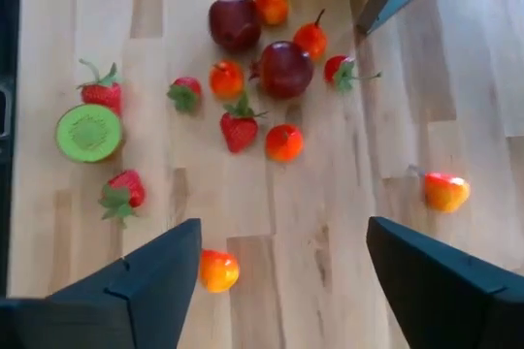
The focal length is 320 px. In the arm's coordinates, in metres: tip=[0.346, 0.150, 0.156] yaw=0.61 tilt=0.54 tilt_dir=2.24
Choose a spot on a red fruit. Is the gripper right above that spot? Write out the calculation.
Red fruit: pixel (283, 68)
Where the gripper would land: (278, 231)
Error right in the image ≈ 0.004 m
Error up in the image ≈ 0.129 m
Image right, in the arm's axes = (cos(yaw), sin(yaw)) = (cos(0.61), sin(0.61)) = (0.820, 0.573)
Image up, in the arm's axes = (-sin(yaw), cos(yaw)) = (-0.573, 0.820)
Move = error right * image right + error up * image up = 0.004 * (0.820, 0.573) + 0.129 * (-0.573, 0.820) = (-0.071, 0.108) m
Target = tip + move = (0.346, 0.150) + (-0.071, 0.108) = (0.275, 0.258) m
Length of the move = sqrt((-0.071)^2 + 0.108^2) = 0.129 m
Lined up (within 0.02 m)? 0.129 >= 0.02, so no
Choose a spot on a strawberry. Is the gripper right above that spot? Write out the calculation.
Strawberry: pixel (102, 90)
Where the gripper would land: (278, 231)
Error right in the image ≈ -0.145 m
Error up in the image ≈ 0.112 m
Image right, in the arm's axes = (cos(yaw), sin(yaw)) = (cos(0.61), sin(0.61)) = (0.820, 0.573)
Image up, in the arm's axes = (-sin(yaw), cos(yaw)) = (-0.573, 0.820)
Move = error right * image right + error up * image up = -0.145 * (0.820, 0.573) + 0.112 * (-0.573, 0.820) = (-0.183, 0.009) m
Target = tip + move = (0.346, 0.150) + (-0.183, 0.009) = (0.163, 0.159) m
Length of the move = sqrt((-0.183)^2 + 0.009^2) = 0.183 m
Lined up (within 0.02 m)? 0.183 >= 0.02, so no
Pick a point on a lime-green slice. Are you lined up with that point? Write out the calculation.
Lime-green slice: pixel (89, 129)
Where the gripper would land: (278, 231)
Error right in the image ≈ -0.147 m
Error up in the image ≈ 0.077 m
Image right, in the arm's axes = (cos(yaw), sin(yaw)) = (cos(0.61), sin(0.61)) = (0.820, 0.573)
Image up, in the arm's axes = (-sin(yaw), cos(yaw)) = (-0.573, 0.820)
Move = error right * image right + error up * image up = -0.147 * (0.820, 0.573) + 0.077 * (-0.573, 0.820) = (-0.165, -0.021) m
Target = tip + move = (0.346, 0.150) + (-0.165, -0.021) = (0.181, 0.129) m
Length of the move = sqrt((-0.165)^2 + (-0.021)^2) = 0.166 m
Lined up (within 0.02 m)? 0.166 >= 0.02, so no
